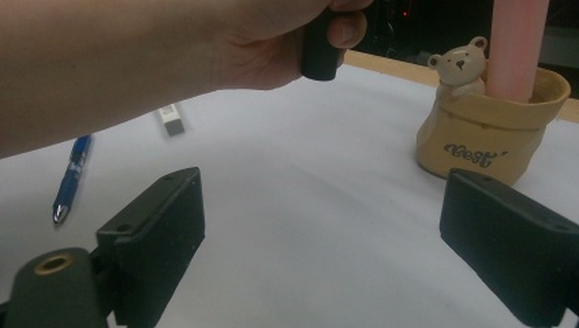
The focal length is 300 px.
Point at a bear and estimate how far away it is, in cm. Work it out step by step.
Pixel: (459, 66)
Edge pixels: (456, 48), (463, 94)
Size in pixels = √((463 - 456)² + (94 - 48)²) = 47 px
Actual size ≈ 3.0 cm
Distance = focal length × actual size / size in pixels = 300 × 3.0 / 47 = 19.1 cm
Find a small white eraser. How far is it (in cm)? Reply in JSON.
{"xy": [167, 119], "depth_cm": 32.2}
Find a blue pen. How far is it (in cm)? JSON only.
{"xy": [63, 201], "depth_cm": 25.2}
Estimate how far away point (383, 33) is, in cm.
172.1
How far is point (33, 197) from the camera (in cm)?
27.1
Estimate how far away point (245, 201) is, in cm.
24.5
